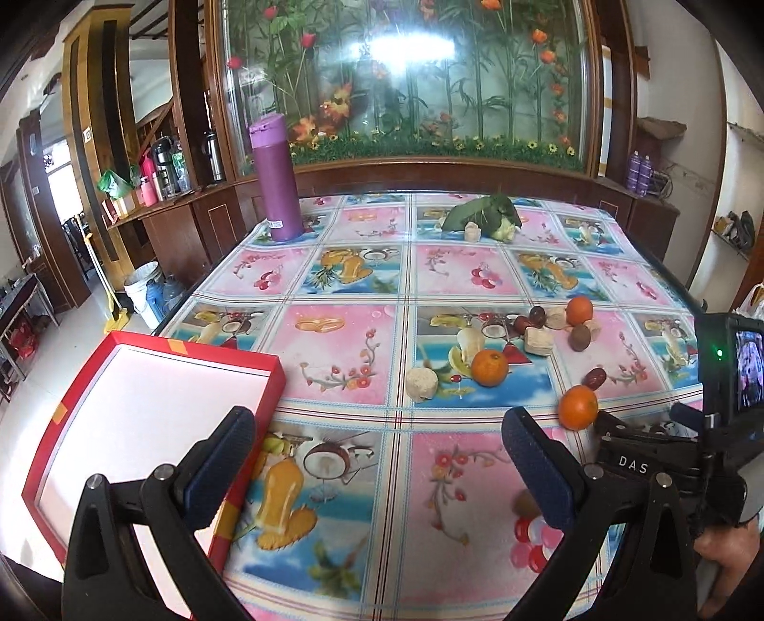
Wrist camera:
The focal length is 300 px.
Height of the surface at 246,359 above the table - 2.3 cm
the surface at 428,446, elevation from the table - 0.0 cm
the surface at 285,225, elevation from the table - 2.6 cm
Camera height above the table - 19.5 cm
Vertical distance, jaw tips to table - 8.4 cm
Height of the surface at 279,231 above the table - 1.7 cm
